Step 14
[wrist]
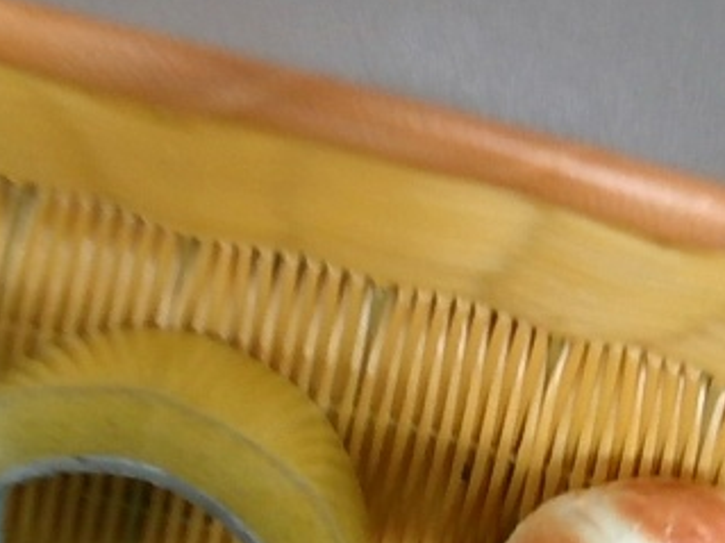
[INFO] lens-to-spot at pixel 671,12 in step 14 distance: 20.3 centimetres.
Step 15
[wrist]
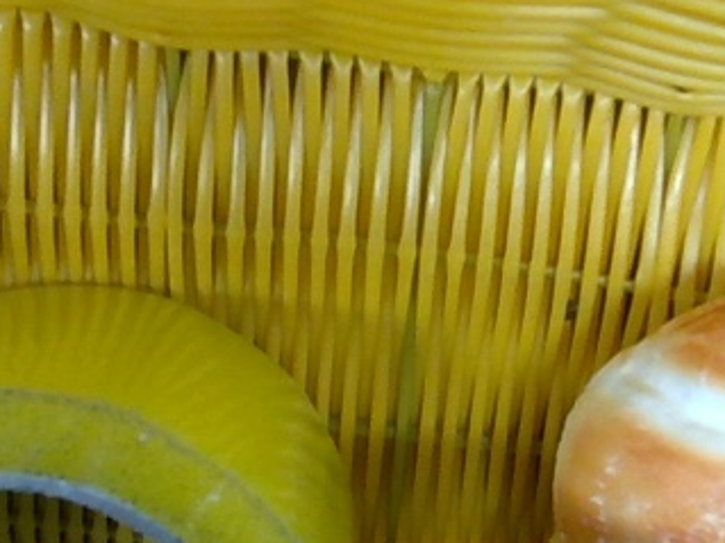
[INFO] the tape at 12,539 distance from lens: 18.4 centimetres.
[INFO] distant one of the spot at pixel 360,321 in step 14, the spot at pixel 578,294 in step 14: The spot at pixel 360,321 in step 14.
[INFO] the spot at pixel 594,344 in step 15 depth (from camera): 17.1 centimetres.
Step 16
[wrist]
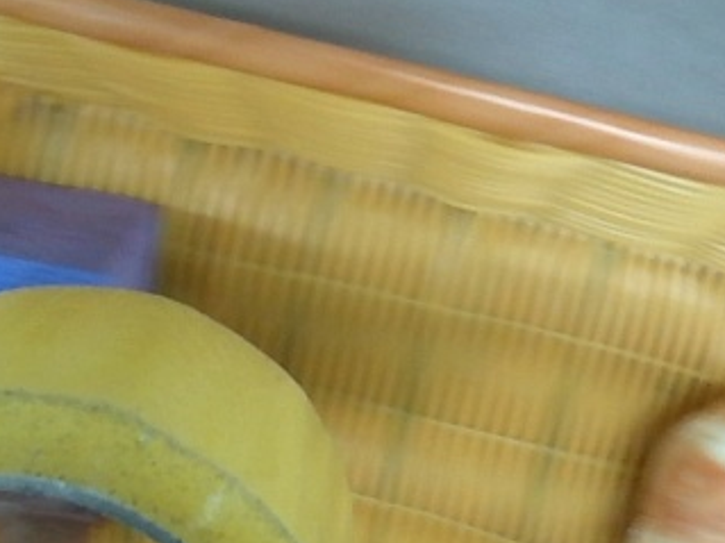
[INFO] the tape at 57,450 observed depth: 11.7 centimetres.
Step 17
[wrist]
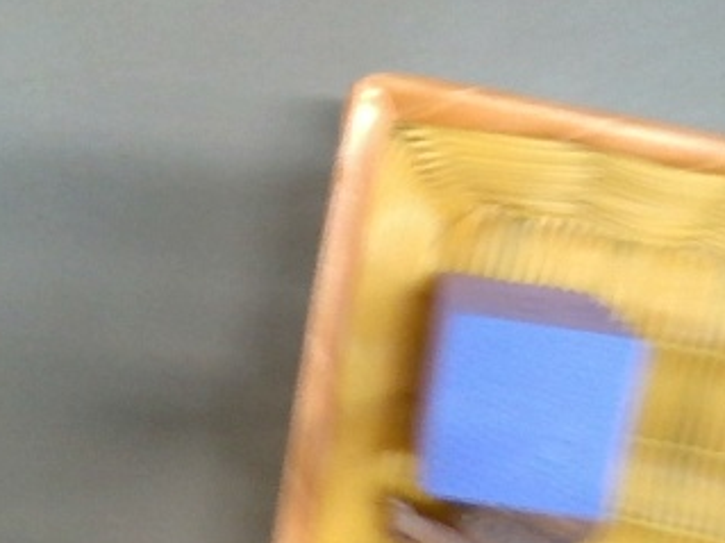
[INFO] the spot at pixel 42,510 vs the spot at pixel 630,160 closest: The spot at pixel 630,160.
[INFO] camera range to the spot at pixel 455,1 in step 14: 20.3 centimetres.
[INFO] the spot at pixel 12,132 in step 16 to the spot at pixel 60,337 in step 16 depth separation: 13.0 centimetres.
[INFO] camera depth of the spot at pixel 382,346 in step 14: 20.8 centimetres.
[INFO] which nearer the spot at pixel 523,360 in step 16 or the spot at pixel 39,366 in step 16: The spot at pixel 39,366 in step 16.
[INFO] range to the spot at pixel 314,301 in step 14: 20.6 centimetres.
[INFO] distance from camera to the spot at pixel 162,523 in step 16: 12.2 centimetres.
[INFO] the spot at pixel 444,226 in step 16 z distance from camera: 26.9 centimetres.
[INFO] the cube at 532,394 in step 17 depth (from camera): 26.6 centimetres.
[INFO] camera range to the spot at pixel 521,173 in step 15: 16.0 centimetres.
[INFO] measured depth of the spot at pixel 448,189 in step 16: 25.0 centimetres.
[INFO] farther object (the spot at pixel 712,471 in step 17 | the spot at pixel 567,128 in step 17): The spot at pixel 712,471 in step 17.
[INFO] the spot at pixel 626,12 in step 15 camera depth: 12.3 centimetres.
